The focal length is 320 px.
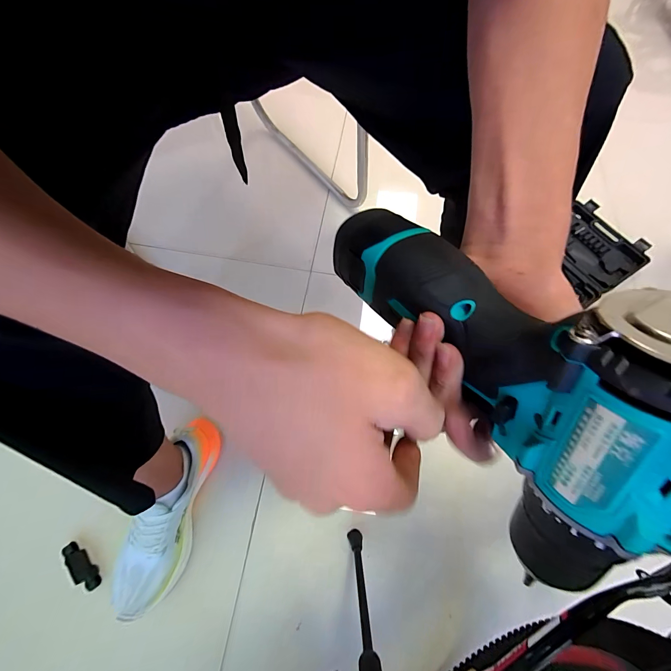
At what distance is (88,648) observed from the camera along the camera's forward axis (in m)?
0.516

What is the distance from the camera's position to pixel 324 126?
0.979m

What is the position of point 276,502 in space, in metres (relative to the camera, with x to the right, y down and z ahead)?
(-0.106, 0.299, 0.575)

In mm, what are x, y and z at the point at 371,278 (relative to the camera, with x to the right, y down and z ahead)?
(21, -34, 190)

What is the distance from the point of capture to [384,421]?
121 millimetres

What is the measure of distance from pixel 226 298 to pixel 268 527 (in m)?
0.569

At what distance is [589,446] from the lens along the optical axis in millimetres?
105

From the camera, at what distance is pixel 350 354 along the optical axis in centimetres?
11.8

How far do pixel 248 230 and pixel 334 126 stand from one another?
17.62 inches

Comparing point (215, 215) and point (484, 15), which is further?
point (215, 215)

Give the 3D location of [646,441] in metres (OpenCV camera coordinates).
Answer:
(0.088, 0.030, 0.091)

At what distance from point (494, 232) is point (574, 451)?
5.05 inches

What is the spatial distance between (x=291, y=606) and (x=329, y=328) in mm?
591

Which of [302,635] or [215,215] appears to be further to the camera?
[215,215]

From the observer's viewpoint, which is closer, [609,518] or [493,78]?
[609,518]

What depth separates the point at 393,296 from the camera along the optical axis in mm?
180

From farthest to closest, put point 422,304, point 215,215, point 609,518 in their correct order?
point 215,215 → point 422,304 → point 609,518

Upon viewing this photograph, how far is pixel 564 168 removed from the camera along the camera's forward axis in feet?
0.585

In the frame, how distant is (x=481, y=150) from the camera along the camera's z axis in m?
0.205

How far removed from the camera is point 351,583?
0.528 m

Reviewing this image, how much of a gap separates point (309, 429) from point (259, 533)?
54.8 centimetres

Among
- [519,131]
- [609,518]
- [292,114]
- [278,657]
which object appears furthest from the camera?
[292,114]
